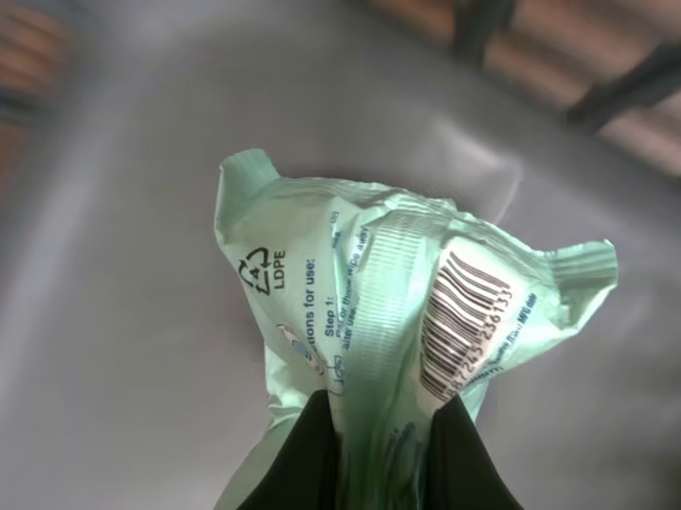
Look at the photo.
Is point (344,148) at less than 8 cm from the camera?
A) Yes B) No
B)

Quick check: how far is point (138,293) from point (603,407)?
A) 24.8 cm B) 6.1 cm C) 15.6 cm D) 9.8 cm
C)

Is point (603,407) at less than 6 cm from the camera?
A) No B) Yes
A)

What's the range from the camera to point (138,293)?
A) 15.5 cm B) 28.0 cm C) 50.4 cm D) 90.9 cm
A)

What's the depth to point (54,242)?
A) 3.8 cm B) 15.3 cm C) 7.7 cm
B)

